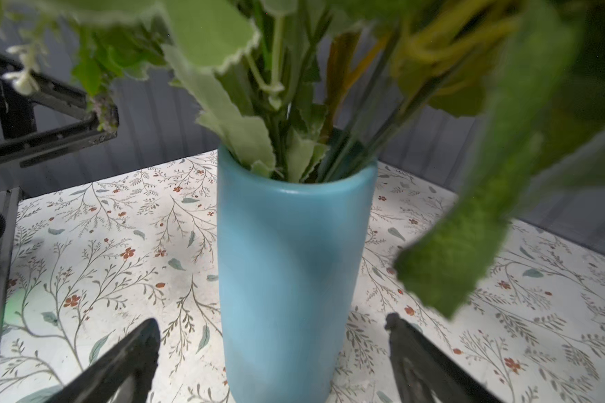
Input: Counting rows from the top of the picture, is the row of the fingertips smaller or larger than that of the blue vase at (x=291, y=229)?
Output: Larger.
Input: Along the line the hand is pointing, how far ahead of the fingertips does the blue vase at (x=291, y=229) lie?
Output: Roughly 10 millimeters.
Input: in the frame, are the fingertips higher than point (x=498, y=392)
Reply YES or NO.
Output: YES.
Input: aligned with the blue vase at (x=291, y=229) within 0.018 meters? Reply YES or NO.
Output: NO
